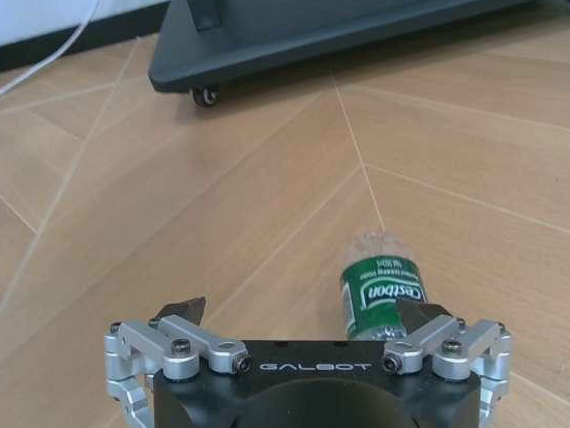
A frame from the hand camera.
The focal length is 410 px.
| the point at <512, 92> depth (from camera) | 489 mm |
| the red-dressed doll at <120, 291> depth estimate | Red-dressed doll not visible |
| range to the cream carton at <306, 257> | Not in this picture |
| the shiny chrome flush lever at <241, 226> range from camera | Not in frame |
